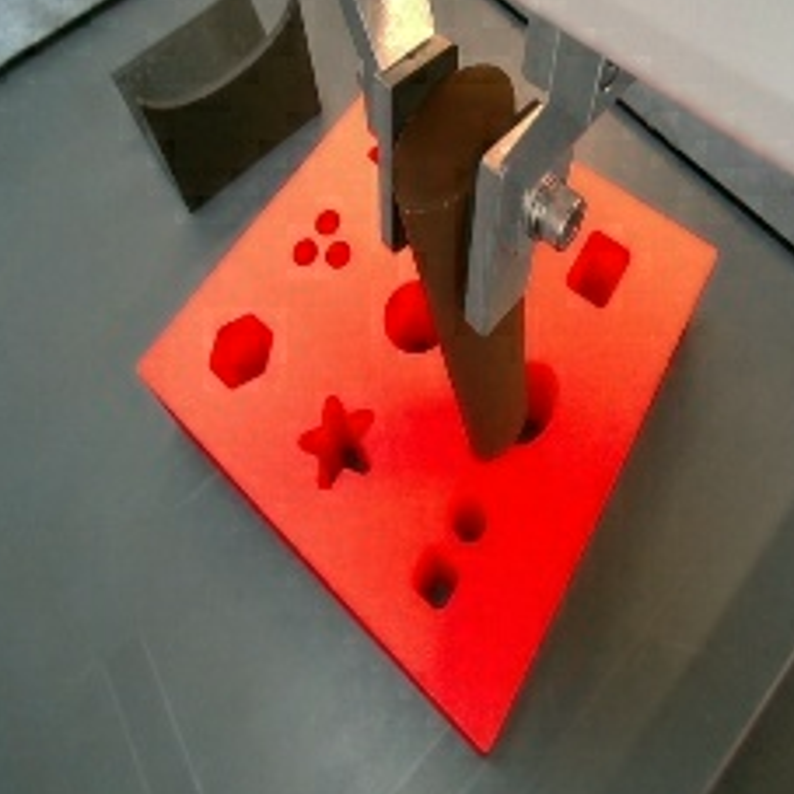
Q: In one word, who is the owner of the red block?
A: Indeterminable.
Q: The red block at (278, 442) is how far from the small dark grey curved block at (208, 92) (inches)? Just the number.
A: 8.1
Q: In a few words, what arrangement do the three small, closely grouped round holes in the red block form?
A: A triangular cluster.
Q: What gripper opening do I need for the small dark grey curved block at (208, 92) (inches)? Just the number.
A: 4.6
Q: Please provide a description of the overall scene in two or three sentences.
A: A metal gripper holds a brown, rod-like piece above a red block containing holes of various shapes, including a star and a hexagon. The block rests on a grey surface, and a dark piece with a curved, concave top stands near its upper left side.
